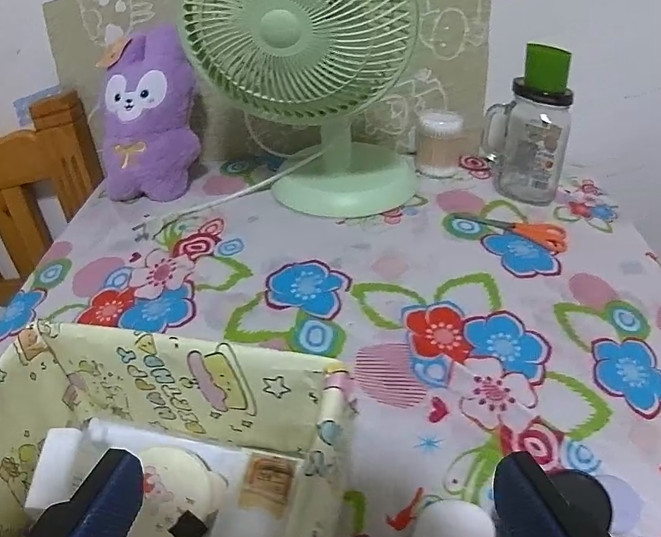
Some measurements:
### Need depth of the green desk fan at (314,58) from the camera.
Approximately 367mm

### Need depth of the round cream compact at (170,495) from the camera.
Approximately 236mm

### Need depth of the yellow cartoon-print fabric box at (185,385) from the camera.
Approximately 239mm

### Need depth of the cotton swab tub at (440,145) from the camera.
Approximately 557mm

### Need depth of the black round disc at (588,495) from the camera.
Approximately 221mm

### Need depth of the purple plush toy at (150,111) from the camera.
Approximately 511mm

